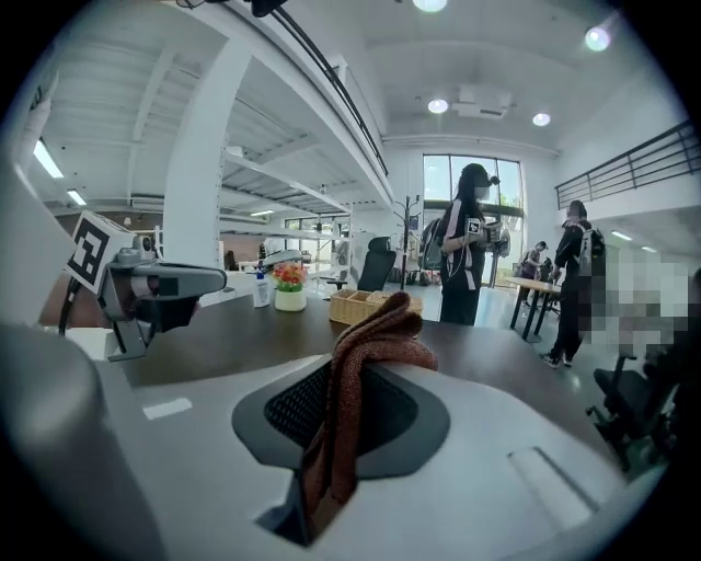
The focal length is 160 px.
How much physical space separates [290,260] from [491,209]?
5.910 metres

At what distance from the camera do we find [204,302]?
0.677m

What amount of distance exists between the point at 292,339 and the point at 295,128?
8.564 ft

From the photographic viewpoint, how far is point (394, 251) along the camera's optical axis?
149.8cm

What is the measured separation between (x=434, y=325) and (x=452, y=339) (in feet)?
0.333

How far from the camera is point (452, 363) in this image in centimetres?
35.3

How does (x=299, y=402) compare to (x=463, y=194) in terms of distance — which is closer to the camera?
(x=299, y=402)

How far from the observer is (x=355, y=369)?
0.085 metres

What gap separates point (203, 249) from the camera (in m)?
0.662

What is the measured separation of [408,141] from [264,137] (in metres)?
4.749

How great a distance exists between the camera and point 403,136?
427.6cm

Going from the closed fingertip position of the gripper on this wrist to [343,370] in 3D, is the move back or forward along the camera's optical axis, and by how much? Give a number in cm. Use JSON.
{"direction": "back", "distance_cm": 1.9}

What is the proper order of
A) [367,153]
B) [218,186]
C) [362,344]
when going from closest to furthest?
[362,344] → [218,186] → [367,153]

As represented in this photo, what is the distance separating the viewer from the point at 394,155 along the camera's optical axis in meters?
4.846

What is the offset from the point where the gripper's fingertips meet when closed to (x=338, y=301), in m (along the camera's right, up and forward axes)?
(-0.030, -0.047, 0.461)

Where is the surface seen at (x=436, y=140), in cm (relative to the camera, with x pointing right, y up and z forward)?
(279.0, 424.5, 408.6)

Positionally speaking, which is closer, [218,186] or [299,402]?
[299,402]

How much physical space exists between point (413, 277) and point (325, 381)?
5088 millimetres

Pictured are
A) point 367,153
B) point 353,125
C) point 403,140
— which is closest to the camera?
point 353,125

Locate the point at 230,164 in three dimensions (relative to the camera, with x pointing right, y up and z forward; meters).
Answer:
(-0.784, 0.713, 0.831)

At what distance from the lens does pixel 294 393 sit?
65 mm

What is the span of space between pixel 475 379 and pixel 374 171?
3751 millimetres

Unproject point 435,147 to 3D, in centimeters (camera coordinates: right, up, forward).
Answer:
(287.0, 420.2, 435.8)

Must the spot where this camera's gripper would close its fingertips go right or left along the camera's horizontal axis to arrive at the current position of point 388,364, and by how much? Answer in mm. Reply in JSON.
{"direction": "right", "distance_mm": 29}

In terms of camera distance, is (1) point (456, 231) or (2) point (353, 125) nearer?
(1) point (456, 231)

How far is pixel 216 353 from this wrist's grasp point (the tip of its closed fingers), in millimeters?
411

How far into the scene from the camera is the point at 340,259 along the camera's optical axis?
273.5 centimetres
